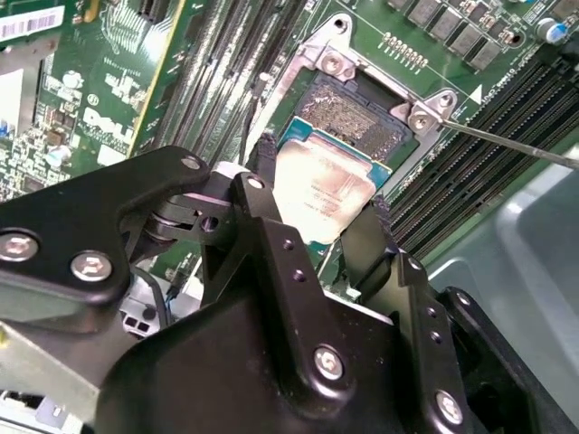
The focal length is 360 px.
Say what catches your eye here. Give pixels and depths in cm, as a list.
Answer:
- cpu [321,195]: 14.7 cm
- socket [357,112]: 15.9 cm

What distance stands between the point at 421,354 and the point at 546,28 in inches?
5.18

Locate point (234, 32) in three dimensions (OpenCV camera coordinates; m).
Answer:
(-0.022, -0.075, 0.145)

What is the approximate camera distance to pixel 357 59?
14.5 cm

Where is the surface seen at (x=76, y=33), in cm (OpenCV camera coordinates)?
(-9.2, -7.9, 15.4)

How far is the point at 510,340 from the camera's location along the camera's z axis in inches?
5.82

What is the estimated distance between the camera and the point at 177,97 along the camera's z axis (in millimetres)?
162

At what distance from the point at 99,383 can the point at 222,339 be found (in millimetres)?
20

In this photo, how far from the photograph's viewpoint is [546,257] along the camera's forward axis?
0.15 metres

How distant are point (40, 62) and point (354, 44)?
0.14 metres

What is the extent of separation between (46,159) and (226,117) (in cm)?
10.8

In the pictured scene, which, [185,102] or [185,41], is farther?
[185,102]

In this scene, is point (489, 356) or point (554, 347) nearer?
point (489, 356)

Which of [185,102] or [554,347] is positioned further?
[185,102]

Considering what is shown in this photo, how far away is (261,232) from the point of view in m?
0.09

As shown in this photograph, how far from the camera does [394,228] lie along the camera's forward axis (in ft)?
0.65

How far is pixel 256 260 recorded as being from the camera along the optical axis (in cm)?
8.2

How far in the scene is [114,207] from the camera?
0.08m
